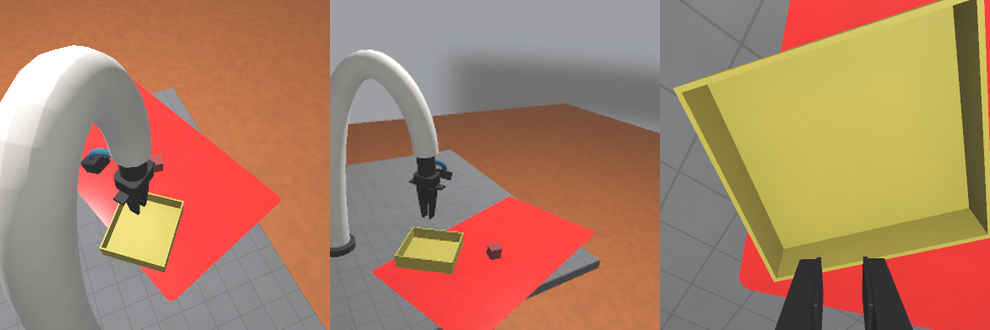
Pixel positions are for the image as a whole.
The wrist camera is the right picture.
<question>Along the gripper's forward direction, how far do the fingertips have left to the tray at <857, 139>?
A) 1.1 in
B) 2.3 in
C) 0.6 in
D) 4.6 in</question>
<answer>D</answer>
